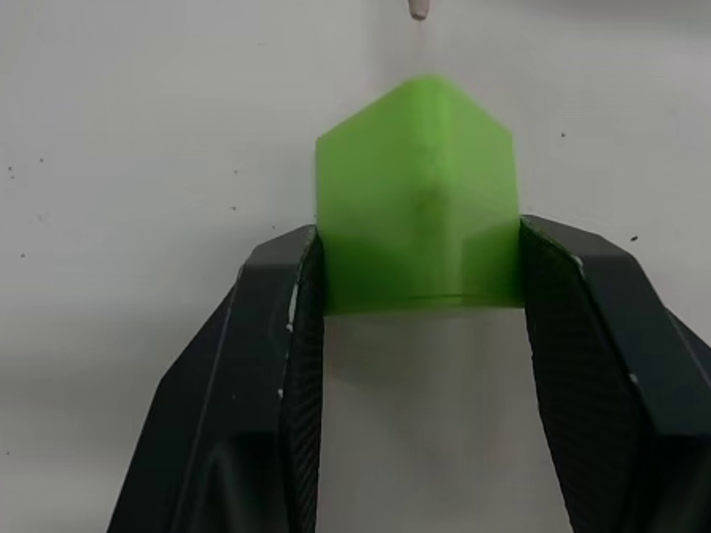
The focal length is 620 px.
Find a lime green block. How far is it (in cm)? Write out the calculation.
Pixel: (414, 209)
Edge pixels: (412, 79), (421, 309)
Apparent span = √((421 − 412)² + (309 − 79)²) = 230 px
Physical span ≈ 3.3 cm
Distance = focal length × physical span ÷ apparent span = 620 × 3.3 ÷ 230 = 8.9 cm
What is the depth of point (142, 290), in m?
0.101
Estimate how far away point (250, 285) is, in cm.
7.4
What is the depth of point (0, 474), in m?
0.092
